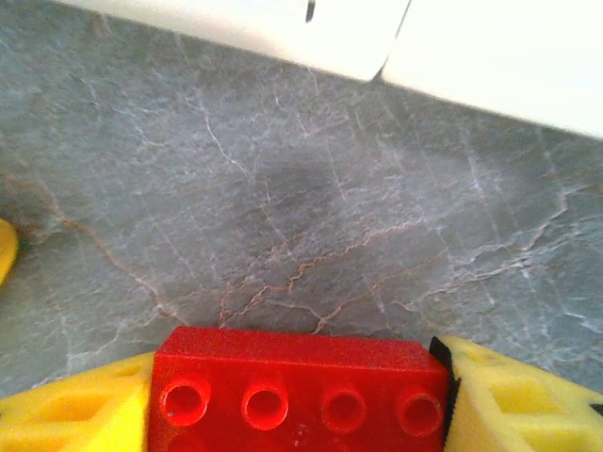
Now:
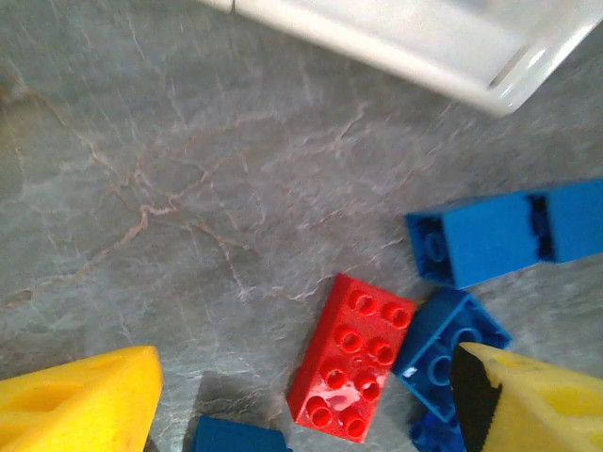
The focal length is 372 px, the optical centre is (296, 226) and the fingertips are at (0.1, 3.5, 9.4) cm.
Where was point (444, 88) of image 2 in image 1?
out of view
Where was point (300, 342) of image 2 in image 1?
out of view
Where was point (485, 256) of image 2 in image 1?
out of view
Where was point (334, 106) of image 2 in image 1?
[521, 197]
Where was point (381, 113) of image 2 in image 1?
[597, 200]
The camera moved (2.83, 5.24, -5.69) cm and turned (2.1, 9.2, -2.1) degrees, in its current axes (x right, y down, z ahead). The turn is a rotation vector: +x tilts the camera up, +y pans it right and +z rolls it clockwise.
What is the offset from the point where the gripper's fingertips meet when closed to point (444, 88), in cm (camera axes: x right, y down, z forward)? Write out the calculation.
Match in image 1: out of view, so can't triangulate
Depth ≈ 14.9 cm
Right of the camera = (x − centre x) × depth / focal length = (444 − 296) × 14.9 / 372 = 5.9 cm
Down from the camera = (y − centre y) × depth / focal length = (88 − 226) × 14.9 / 372 = -5.5 cm
Offset = (right, down, depth) − fingertips = (5.9, -5.5, 14.9) − (0.1, 3.5, 9.4) = (5.8, -9.0, 5.5) cm
Between the fingers? no
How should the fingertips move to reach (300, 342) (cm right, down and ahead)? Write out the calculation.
Match in image 1: out of view, so can't triangulate
Depth ≈ 16.8 cm
Right of the camera = (x − centre x) × depth / focal length = (300 − 296) × 16.8 / 372 = 0.2 cm
Down from the camera = (y − centre y) × depth / focal length = (342 − 226) × 16.8 / 372 = 5.2 cm
Offset = (right, down, depth) − fingertips = (0.2, 5.2, 16.8) − (0.1, 3.5, 9.4) = (0.1, 1.7, 7.4) cm
Between the fingers? no
